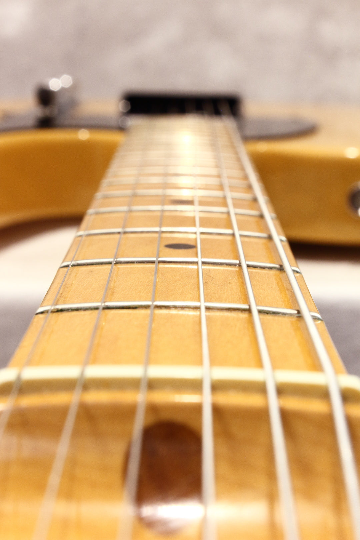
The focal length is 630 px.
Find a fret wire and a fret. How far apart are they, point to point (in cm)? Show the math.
Fret wire: pixel (171, 304), depth ≈ 9.9 cm
Fret: pixel (174, 259), depth ≈ 11.3 cm
Offset in the image plane ≈ 0.7 cm
Depth offset = 11.3 - 9.9 = 1.4 cm
Straight-line distance = √(offset in the image plane² + depth offset²) = √(0.7² + 1.4²) = 1.6 cm
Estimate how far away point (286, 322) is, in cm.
9.5
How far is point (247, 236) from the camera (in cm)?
12.4
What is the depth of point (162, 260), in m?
0.112
